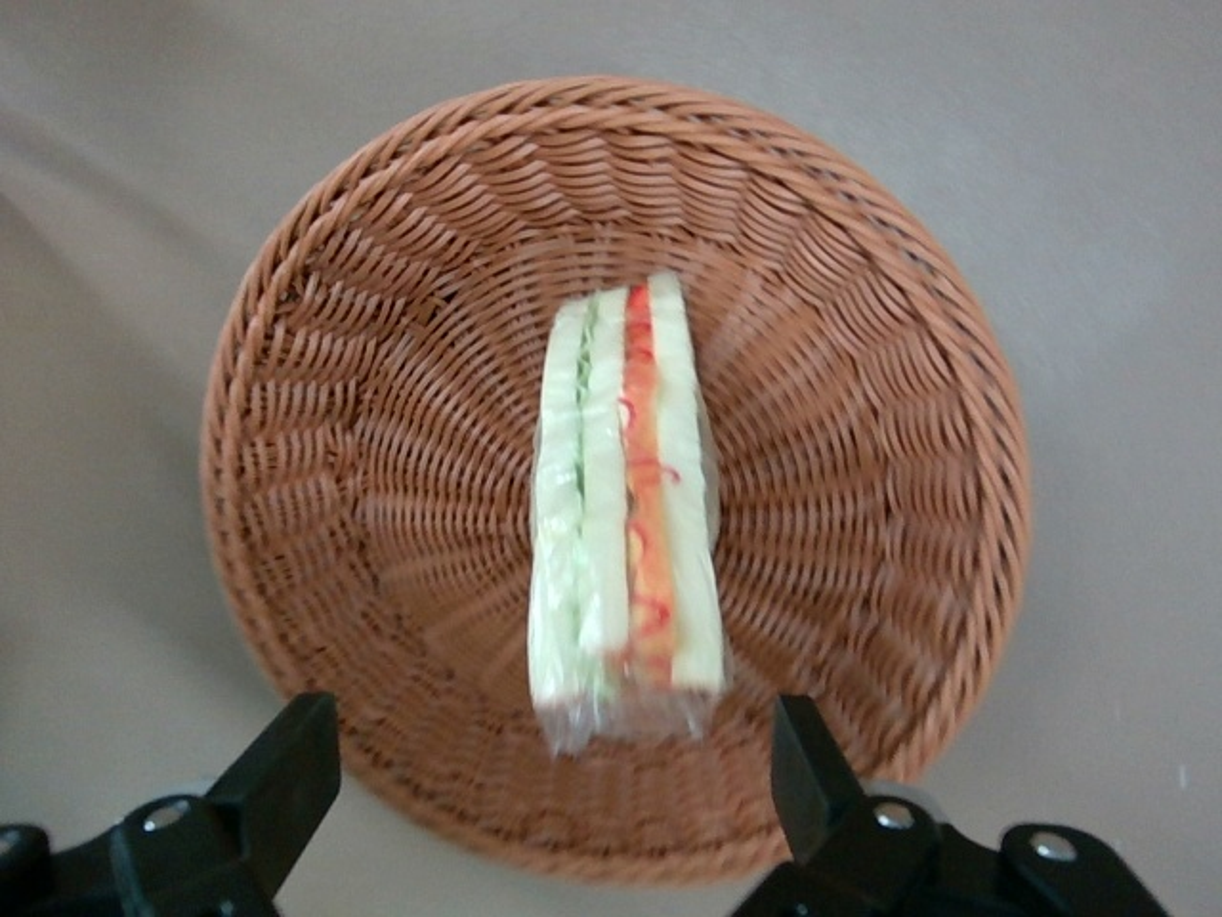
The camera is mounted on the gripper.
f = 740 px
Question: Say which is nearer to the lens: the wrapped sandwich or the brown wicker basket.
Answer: the wrapped sandwich

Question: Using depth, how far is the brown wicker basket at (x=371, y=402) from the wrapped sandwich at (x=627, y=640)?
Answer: 7.0 in

